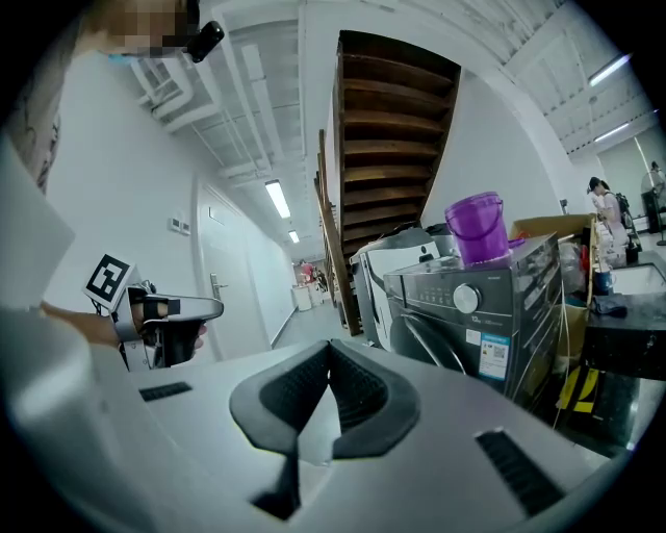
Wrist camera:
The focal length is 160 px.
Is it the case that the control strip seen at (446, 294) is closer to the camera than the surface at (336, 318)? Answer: Yep.
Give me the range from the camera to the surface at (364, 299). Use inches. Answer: 50.7 in.
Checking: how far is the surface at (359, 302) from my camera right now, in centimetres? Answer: 140.0 cm.
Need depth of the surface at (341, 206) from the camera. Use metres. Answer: 1.674 m.
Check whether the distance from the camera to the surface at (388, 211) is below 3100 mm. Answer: Yep.
